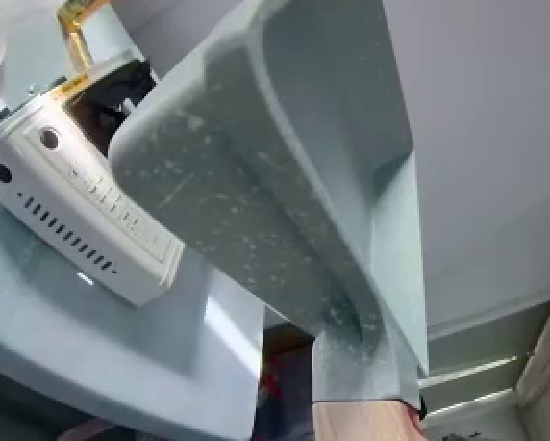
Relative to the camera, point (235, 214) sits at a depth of 0.075 m.
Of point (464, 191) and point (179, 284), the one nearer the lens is point (179, 284).
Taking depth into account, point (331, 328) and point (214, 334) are 0.450 m apart.
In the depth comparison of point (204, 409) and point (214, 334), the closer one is point (204, 409).
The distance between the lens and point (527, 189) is 0.880 m.
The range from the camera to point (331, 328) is 0.091 m.
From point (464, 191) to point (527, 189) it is 0.295 m.
